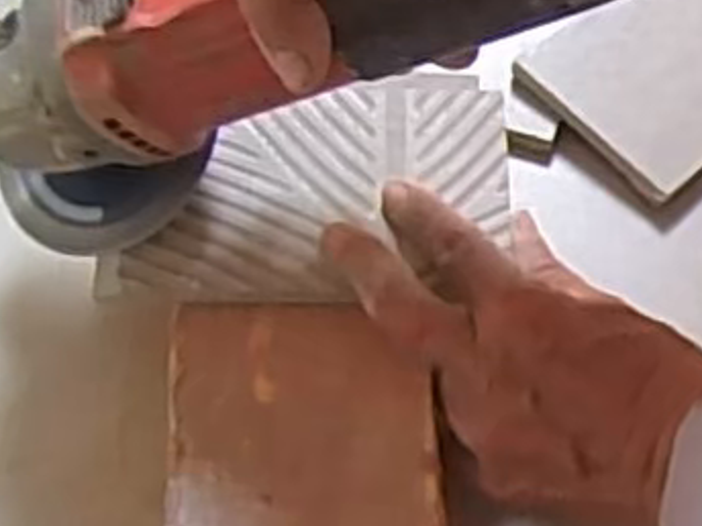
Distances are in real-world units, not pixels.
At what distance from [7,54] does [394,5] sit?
0.144 meters

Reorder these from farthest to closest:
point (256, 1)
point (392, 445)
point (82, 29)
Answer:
point (392, 445) → point (82, 29) → point (256, 1)

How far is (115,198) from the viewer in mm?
492

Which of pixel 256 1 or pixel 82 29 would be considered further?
pixel 82 29

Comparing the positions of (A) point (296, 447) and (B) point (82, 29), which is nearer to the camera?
(B) point (82, 29)

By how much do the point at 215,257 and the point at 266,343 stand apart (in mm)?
37

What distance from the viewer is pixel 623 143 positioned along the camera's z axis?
0.560 m

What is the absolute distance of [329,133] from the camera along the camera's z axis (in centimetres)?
51.0

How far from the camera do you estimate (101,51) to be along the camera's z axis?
415 millimetres

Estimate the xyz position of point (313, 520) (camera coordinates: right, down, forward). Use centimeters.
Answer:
(-1.3, 8.7, 44.5)

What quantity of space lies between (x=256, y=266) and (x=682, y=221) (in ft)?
0.619

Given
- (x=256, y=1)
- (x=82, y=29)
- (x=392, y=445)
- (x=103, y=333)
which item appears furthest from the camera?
(x=103, y=333)

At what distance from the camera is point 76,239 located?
1.621ft

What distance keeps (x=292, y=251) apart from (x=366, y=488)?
0.093 metres

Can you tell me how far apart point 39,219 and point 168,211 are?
0.050 meters

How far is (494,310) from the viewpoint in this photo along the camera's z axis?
1.435ft

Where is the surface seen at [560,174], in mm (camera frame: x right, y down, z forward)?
(91, -39, 568)

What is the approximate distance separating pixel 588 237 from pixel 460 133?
8.6cm

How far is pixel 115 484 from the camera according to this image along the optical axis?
503 millimetres

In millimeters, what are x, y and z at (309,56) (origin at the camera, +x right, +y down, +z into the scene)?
(-12, -62, 391)

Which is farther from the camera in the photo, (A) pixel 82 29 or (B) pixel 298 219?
(B) pixel 298 219

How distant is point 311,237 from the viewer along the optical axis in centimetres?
48.7

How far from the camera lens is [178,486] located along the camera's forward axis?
17.90 inches
